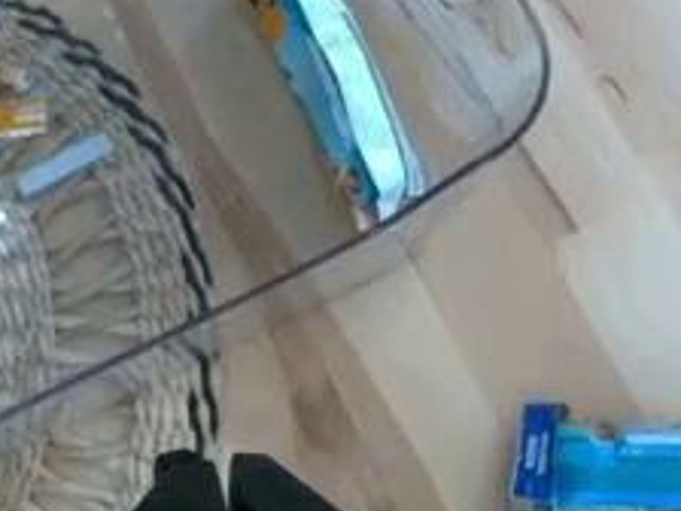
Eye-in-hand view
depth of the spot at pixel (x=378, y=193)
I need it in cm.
34.5
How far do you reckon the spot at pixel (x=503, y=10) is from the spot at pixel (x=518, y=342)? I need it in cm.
12.6
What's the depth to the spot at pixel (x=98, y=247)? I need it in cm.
36.5
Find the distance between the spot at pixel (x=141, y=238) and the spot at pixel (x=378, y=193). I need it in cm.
8.9
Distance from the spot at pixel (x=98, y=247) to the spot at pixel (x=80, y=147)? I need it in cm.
4.1
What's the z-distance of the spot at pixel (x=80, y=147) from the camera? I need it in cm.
37.5
